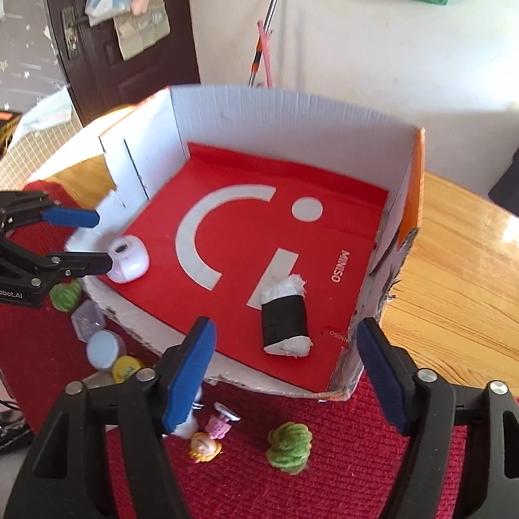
Operator: From this photo, how wide is the black-wrapped white plush roll near (x=285, y=318)?
A) 9 mm
B) 66 mm
C) 35 mm
D) 18 mm
Robot: C
Operator: hey which is further back, the white cardboard box near (x=286, y=117) or the black-wrapped white plush roll near (x=285, y=318)
A) the black-wrapped white plush roll
B) the white cardboard box
Robot: B
Operator: The black-wrapped white plush roll near (x=285, y=318) from the white cardboard box near (x=286, y=117), distance?
A) 380 mm
B) 770 mm
C) 188 mm
D) 93 mm
Robot: C
